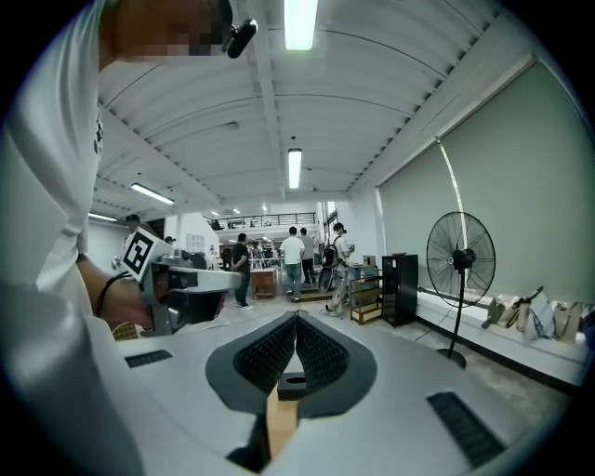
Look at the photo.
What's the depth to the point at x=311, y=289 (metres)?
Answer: 3.584 metres
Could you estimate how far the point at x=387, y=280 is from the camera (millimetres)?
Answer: 1921 millimetres
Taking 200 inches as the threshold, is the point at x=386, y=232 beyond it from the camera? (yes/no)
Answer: no
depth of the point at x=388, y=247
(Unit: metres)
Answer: 2.757 metres
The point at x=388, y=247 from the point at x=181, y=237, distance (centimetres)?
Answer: 574.9 centimetres
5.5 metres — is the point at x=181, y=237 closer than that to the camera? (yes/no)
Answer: yes
